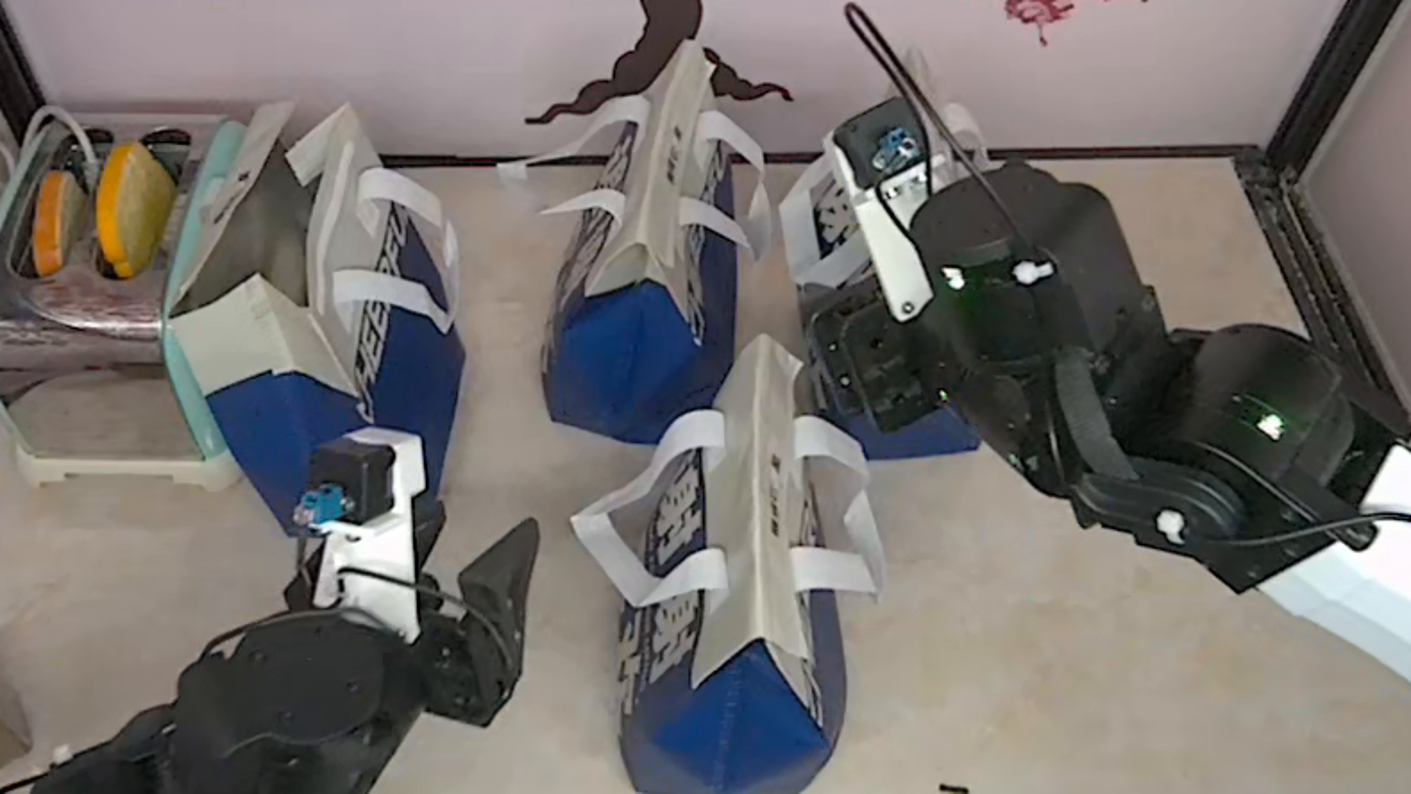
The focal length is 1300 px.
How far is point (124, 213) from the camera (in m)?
0.923
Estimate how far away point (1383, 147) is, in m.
1.191
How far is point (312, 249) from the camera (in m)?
0.820
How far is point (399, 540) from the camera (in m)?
0.577
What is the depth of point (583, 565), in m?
0.794
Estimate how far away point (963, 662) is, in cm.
92.3
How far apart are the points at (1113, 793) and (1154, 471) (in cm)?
51.7
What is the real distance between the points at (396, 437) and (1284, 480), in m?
0.358
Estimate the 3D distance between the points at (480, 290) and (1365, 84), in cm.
81.7
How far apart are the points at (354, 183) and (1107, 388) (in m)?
0.560
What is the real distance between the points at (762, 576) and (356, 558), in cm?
22.3
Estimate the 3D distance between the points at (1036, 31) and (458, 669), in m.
0.851
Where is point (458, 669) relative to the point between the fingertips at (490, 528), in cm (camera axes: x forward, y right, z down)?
-9.7, -0.5, 4.5
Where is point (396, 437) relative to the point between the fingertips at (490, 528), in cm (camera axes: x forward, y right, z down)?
-9.4, -3.4, -5.9
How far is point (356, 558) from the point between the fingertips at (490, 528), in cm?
12.5
